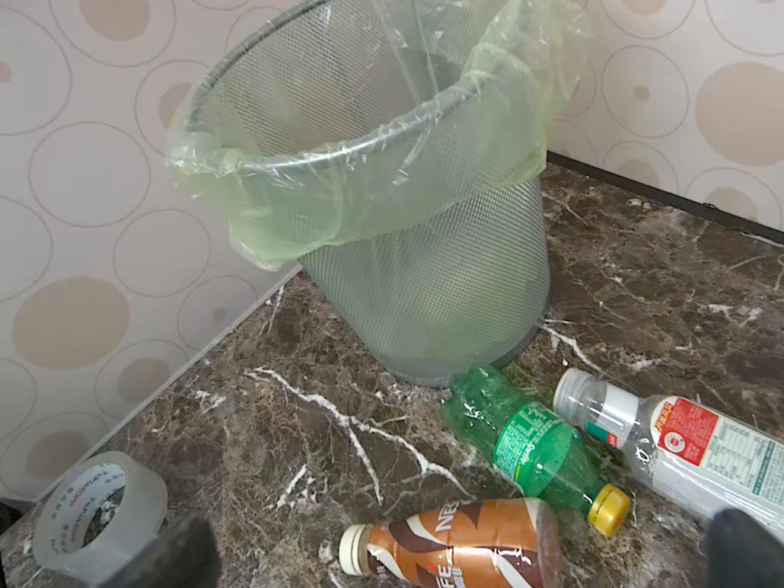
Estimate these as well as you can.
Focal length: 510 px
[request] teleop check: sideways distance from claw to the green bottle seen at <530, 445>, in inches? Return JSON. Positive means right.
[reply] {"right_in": 2.0}
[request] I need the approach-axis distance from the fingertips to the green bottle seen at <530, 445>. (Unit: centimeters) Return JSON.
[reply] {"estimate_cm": 21.5}
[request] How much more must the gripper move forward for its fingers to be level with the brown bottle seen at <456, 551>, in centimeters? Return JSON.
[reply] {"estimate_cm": 16.1}
